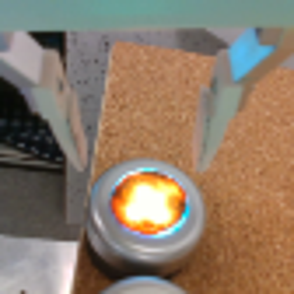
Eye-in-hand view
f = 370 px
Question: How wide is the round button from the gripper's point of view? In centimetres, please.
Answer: 6.4

